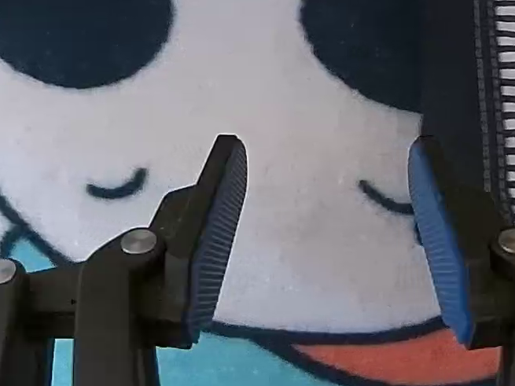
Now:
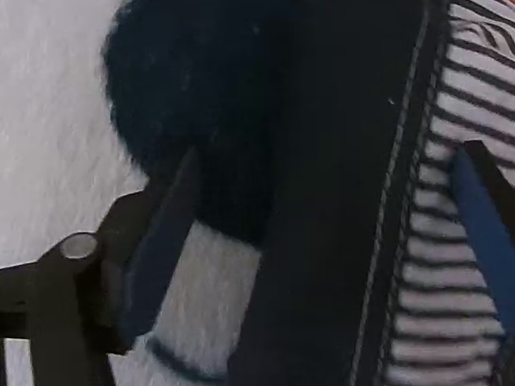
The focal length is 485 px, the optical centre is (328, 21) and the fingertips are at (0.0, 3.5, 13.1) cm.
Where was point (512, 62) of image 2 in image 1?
out of view
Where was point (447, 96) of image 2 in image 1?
out of view
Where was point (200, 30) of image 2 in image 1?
out of view
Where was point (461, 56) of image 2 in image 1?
out of view
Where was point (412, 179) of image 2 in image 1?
[494, 46]
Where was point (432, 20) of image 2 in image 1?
out of view
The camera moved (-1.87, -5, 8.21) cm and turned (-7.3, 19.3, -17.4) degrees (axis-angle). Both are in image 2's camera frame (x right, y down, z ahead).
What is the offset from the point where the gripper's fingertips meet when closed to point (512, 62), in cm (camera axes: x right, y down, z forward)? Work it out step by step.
In image 1: out of view, so can't triangulate
Depth by eye ≈ 12.1 cm
Right of the camera ≈ 4.9 cm
Down from the camera ≈ 1.1 cm
From the fingertips = (right, down, depth) − fingertips = (4.9, 1.1, 12.1) − (0.0, 3.5, 13.1) = (4.9, -2.4, -1.0) cm
Between the fingers? no
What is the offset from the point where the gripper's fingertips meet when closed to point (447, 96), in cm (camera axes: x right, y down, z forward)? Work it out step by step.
In image 1: out of view, so can't triangulate
Depth by eye ≈ 11.1 cm
Right of the camera = (x − centre x) × depth ÷ focal length = (447 − 328) × 11.1 ÷ 485 = 2.7 cm
Down from the camera = (y − centre y) × depth ÷ focal length = (96 − 21) × 11.1 ÷ 485 = 1.7 cm
From the fingertips = (right, down, depth) − fingertips = (2.7, 1.7, 11.1) − (0.0, 3.5, 13.1) = (2.7, -1.8, -2.0) cm
Between the fingers? no
